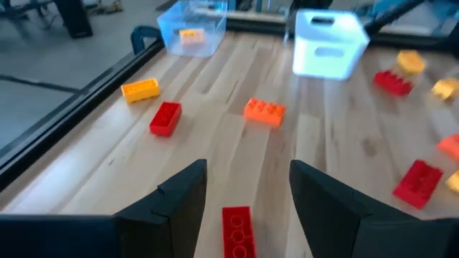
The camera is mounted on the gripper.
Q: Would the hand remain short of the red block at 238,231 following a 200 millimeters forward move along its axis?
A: no
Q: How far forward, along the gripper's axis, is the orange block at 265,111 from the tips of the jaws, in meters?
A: 0.281 meters
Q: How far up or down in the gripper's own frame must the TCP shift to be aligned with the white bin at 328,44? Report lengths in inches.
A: up by 2.4 inches
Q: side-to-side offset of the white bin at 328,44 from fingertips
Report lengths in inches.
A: right by 7.0 inches
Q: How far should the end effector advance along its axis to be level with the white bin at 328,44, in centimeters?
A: 38.4 centimeters
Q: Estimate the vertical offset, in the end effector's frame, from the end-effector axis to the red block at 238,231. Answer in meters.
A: down by 0.128 meters
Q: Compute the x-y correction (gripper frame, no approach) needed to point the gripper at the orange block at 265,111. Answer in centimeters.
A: right by 4.5 centimeters, down by 4.6 centimeters
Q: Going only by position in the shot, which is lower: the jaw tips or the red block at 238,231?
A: the red block at 238,231
